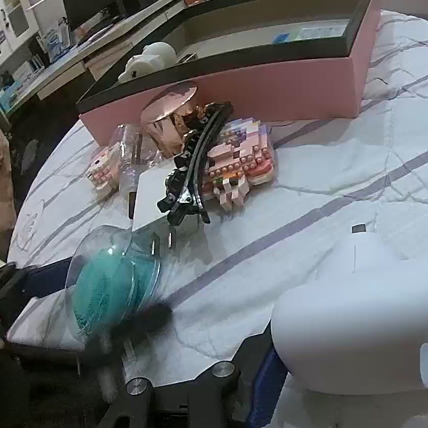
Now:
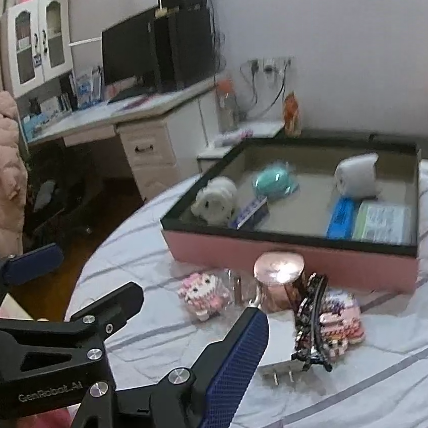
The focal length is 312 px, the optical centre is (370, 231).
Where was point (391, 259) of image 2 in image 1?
[317, 65]
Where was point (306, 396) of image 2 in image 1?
[189, 267]
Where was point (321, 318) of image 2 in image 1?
[211, 152]
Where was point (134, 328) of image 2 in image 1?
[49, 229]
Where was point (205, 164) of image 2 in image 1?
hidden
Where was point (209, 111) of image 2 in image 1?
hidden
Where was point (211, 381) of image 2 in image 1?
on the gripper
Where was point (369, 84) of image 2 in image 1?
out of view
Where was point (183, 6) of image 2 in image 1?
out of view
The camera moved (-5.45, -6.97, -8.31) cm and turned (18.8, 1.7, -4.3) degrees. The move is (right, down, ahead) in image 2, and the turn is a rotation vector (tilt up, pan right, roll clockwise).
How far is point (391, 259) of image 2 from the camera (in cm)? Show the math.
Match in image 1: (317, 65)
Lens distortion: too large to triangulate
Estimated depth ≈ 27.4 cm
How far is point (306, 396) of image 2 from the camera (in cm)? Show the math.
Match in image 1: (189, 267)
Lens distortion: too large to triangulate
Estimated depth ≈ 21.1 cm
